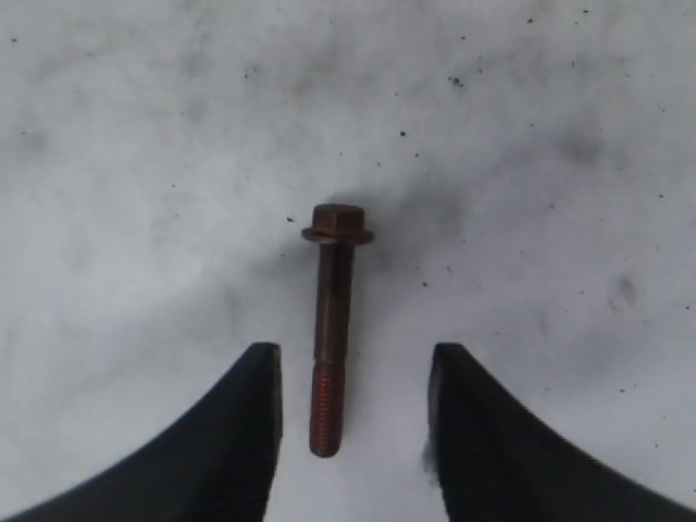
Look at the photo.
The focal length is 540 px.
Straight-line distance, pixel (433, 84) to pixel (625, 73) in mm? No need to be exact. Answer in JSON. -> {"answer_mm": 57}
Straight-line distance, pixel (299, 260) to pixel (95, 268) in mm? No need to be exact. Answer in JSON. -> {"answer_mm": 59}
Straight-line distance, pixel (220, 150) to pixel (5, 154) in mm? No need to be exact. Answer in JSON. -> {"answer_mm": 59}
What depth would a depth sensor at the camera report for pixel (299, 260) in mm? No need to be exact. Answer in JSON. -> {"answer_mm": 160}
